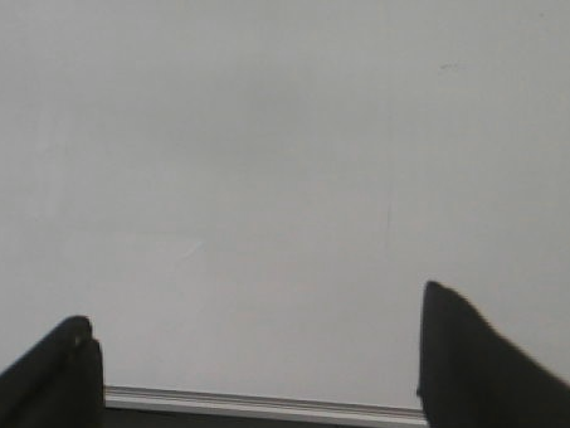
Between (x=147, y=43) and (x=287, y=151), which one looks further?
(x=287, y=151)

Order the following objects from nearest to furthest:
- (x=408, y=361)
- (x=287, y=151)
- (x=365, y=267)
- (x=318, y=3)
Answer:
1. (x=318, y=3)
2. (x=287, y=151)
3. (x=365, y=267)
4. (x=408, y=361)

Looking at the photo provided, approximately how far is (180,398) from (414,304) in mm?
176

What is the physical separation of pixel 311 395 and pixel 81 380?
0.359 m

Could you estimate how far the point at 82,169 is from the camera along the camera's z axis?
0.371 metres

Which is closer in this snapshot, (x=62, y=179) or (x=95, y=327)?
(x=62, y=179)

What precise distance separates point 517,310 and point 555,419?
35.7 cm

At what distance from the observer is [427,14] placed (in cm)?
33.6

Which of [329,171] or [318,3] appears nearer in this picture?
[318,3]

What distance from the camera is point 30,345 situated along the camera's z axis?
0.428 metres

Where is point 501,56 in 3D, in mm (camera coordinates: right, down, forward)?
(119, -87, 346)

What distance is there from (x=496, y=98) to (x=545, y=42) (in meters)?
0.038

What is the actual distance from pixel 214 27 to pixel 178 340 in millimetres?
212

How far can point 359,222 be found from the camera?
1.270ft

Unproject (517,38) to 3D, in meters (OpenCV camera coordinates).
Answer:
(0.126, -0.095, 0.342)

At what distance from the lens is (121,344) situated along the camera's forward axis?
0.427m

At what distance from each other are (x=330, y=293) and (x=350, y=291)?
0.013 meters

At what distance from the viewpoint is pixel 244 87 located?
0.351m

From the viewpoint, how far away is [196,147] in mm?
366

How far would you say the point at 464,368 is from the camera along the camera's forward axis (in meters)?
0.098

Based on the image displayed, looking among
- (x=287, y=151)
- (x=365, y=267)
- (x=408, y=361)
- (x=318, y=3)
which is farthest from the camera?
(x=408, y=361)

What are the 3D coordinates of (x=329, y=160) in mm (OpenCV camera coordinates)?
(26, -32, 370)

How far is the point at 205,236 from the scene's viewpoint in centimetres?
39.1
